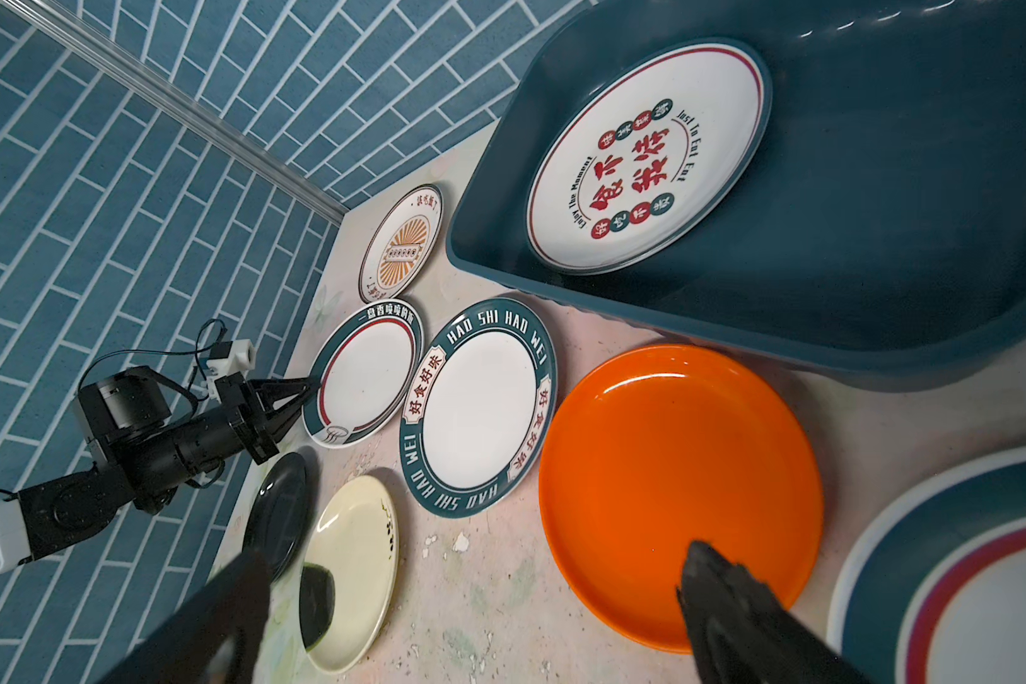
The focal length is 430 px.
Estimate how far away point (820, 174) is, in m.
0.254
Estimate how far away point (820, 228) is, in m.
0.243
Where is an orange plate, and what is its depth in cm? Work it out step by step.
Location: (678, 456)
Endpoints: (551, 549), (804, 436)
Size in pixels = √((804 - 551)² + (549 - 436)²) = 277 px
Actual size ≈ 14.9 cm
Depth = focal length × actual size / size in pixels = 430 × 14.9 / 277 = 23.1 cm
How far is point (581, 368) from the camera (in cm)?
32.5
